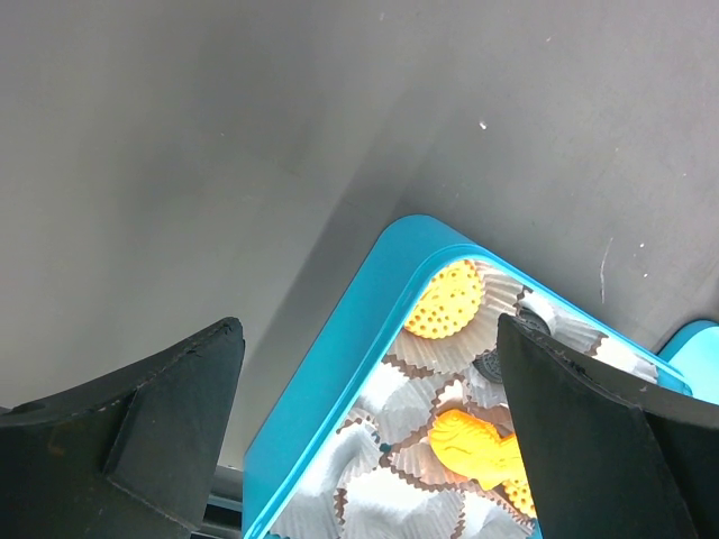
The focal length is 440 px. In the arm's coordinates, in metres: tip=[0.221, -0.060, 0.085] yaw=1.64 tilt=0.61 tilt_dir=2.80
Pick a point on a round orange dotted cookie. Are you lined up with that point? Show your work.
Round orange dotted cookie: at (451, 300)
Going straight down, the gripper lands at: (329, 264)
Gap right in the picture ~ 0.060 m
Gap up in the picture ~ -0.019 m
Picture right, in the arm's axes = (cos(yaw), sin(yaw)) = (cos(1.64), sin(1.64)) = (-0.069, 0.998)
Picture up, in the arm's axes = (-sin(yaw), cos(yaw)) = (-0.998, -0.069)
Move = gap right * picture right + gap up * picture up = 0.060 * (-0.069, 0.998) + (-0.019) * (-0.998, -0.069) = (0.015, 0.061) m
New position = tip + move = (0.221, -0.060) + (0.015, 0.061) = (0.236, 0.001) m
Distance to move = sqrt(0.015**2 + 0.061**2) = 0.063 m
Lined up (within 0.02 m)? 0.063 >= 0.02, so no
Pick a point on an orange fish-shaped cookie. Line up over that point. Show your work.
Orange fish-shaped cookie: at (467, 444)
Going straight down, the gripper lands at: (329, 264)
Gap right in the picture ~ 0.071 m
Gap up in the picture ~ -0.104 m
Picture right, in the arm's axes = (cos(yaw), sin(yaw)) = (cos(1.64), sin(1.64)) = (-0.069, 0.998)
Picture up, in the arm's axes = (-sin(yaw), cos(yaw)) = (-0.998, -0.069)
Move = gap right * picture right + gap up * picture up = 0.071 * (-0.069, 0.998) + (-0.104) * (-0.998, -0.069) = (0.099, 0.078) m
New position = tip + move = (0.221, -0.060) + (0.099, 0.078) = (0.320, 0.018) m
Distance to move = sqrt(0.099**2 + 0.078**2) = 0.126 m
Lined up before moving (within 0.02 m)? 0.126 >= 0.02, so no
